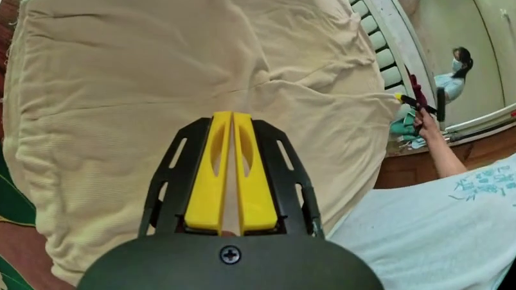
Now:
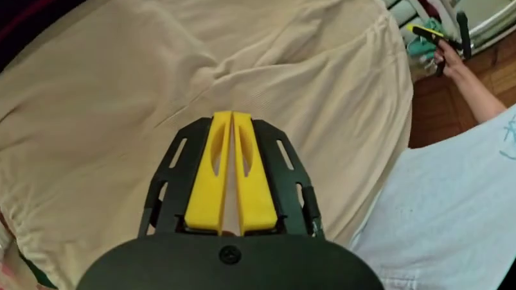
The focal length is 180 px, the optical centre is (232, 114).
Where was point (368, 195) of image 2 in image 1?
[337, 212]
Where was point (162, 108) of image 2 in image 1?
[232, 82]
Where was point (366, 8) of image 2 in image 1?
[369, 79]
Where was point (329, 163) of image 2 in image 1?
[319, 172]
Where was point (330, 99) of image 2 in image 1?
[329, 128]
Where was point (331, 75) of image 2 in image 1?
[334, 114]
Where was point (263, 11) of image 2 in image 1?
[304, 52]
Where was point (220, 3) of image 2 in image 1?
[280, 33]
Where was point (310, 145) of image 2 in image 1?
[311, 152]
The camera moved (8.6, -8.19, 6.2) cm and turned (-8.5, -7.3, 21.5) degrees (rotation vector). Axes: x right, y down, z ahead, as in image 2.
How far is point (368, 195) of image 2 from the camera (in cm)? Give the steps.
In image 1: (337, 212)
Lens distortion: too large to triangulate
Depth by eye ≈ 24.9 cm
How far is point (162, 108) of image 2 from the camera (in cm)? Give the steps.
In image 1: (232, 82)
Lens distortion: small
Corrected for the turn = (232, 82) rotated by (8.5, 7.3, -21.5) degrees = (238, 52)
Shift in x = 238 - 162 = 76 px
Pixels from centre = 238 - 232 = 6 px
Depth = (focal length · move right - pixels from centre · move ahead) / shift = (180 · 8.6 - 6 · 6.2) / 76 = (1548 - 37.2) / 76 = 1510.8 / 76 = 19.9 cm
